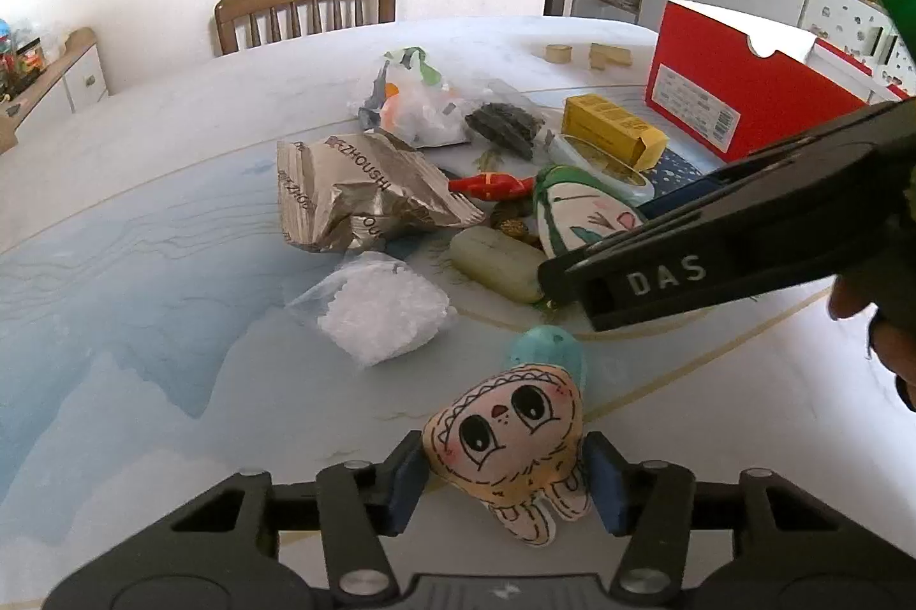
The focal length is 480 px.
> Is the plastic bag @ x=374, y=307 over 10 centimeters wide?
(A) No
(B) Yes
A
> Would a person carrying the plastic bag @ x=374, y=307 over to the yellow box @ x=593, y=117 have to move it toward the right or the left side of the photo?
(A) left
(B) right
B
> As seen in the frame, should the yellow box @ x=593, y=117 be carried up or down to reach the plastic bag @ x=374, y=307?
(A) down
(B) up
A
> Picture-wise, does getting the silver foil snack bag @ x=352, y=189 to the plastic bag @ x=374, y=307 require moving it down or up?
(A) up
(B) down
B
